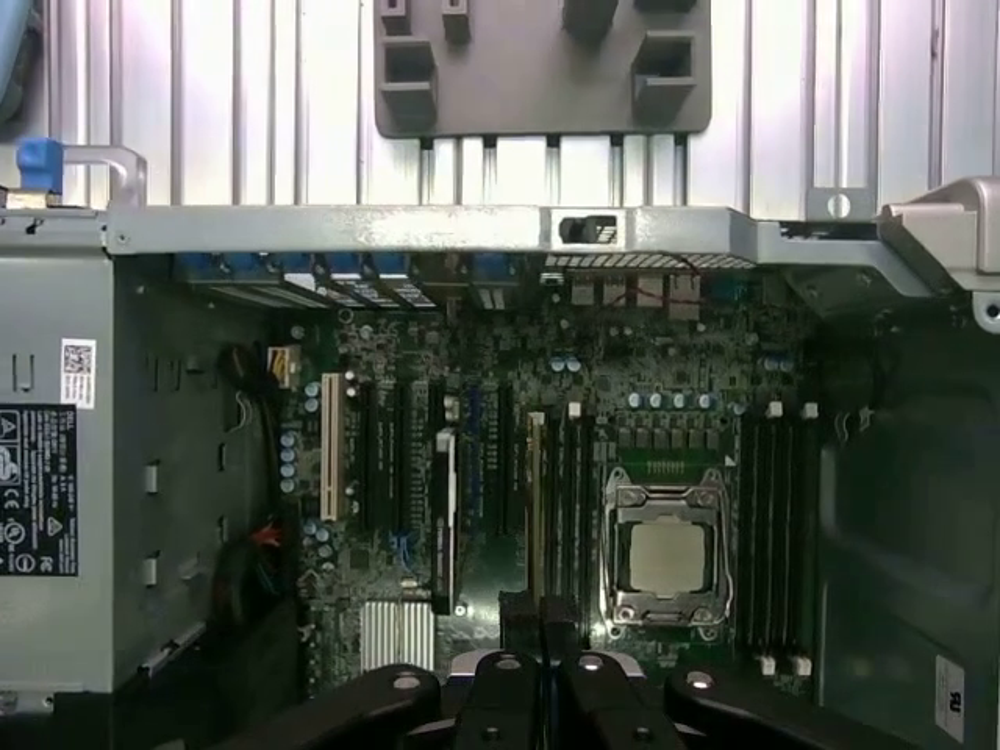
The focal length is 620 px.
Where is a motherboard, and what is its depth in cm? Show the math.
Position in the image: (599, 446)
Opposite edges: (282, 483), (810, 483)
Span in pixels = 810 - 282 = 528 px
Physical span ≈ 31.2 cm
Distance from the camera = focal length * physical span / span in pixels = 620 * 31.2 / 528 = 36.6 cm
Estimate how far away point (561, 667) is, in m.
0.12
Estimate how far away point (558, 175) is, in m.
0.39
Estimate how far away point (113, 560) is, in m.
0.23
